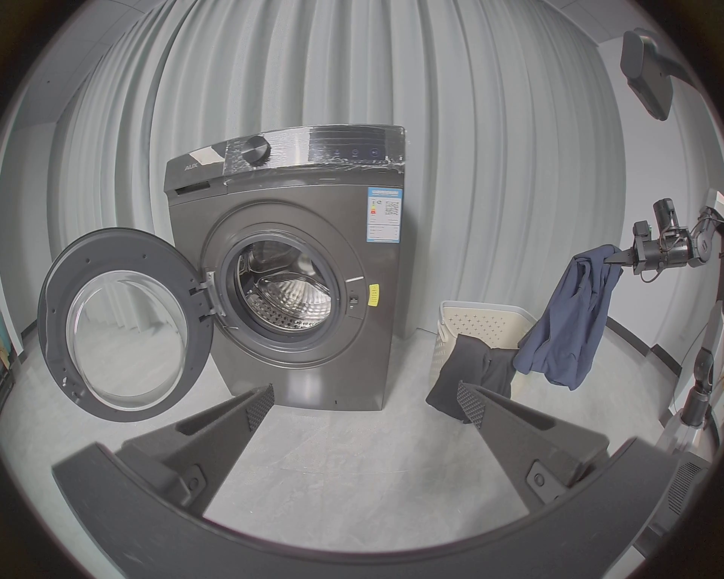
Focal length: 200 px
- depth reading for the point at (230, 317): 0.49 meters
- Distance (the point at (243, 174), the point at (299, 393)): 0.64 meters
- lens-to-point at (243, 174) distance: 0.33 meters
- depth to the point at (385, 151): 0.32 meters
